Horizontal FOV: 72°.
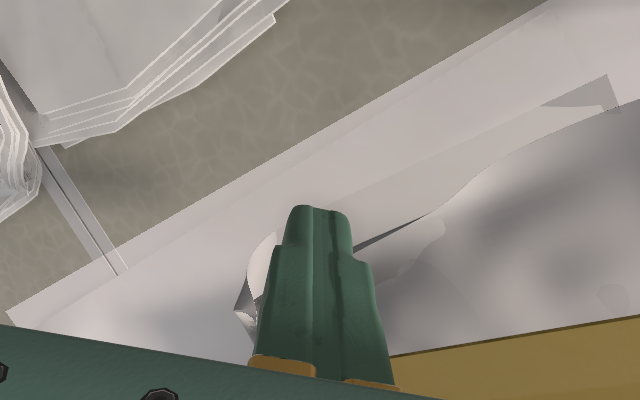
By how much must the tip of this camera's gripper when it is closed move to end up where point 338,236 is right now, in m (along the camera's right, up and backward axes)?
(0.007, 0.000, 0.021)

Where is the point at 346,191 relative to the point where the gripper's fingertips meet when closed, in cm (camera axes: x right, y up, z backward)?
(1.3, 1.5, -3.2)

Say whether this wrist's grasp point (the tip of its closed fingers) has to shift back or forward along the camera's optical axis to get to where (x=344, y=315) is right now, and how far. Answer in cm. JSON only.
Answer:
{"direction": "back", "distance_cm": 5.4}

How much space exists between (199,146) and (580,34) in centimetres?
15.4

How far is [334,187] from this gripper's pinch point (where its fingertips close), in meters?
0.04

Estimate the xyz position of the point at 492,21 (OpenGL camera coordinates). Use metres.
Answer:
(0.058, 0.060, -0.148)

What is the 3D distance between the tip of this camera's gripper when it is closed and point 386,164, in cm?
4.4

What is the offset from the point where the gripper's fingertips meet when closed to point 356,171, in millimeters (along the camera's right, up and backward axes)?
(17, 23, -27)

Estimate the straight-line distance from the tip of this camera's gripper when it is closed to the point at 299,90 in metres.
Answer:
0.06

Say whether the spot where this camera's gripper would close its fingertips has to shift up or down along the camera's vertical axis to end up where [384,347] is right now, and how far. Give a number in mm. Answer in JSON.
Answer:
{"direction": "down", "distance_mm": 20}

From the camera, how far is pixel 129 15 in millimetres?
161

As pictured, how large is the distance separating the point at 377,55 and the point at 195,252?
130 millimetres

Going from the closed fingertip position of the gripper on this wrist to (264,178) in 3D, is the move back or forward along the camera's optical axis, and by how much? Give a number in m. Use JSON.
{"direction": "forward", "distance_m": 0.043}

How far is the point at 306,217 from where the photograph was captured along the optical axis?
13.7 cm

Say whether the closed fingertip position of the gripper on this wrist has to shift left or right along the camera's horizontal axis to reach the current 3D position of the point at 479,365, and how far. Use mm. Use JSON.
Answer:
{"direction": "right", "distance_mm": 59}

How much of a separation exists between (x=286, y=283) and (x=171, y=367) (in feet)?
0.15

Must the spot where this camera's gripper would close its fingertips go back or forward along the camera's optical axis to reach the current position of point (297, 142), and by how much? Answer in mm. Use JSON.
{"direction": "forward", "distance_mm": 33}

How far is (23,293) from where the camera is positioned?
27.8cm

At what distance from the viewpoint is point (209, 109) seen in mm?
193

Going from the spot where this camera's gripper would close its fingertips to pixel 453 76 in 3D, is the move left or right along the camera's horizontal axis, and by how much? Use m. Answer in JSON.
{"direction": "right", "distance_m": 0.050}
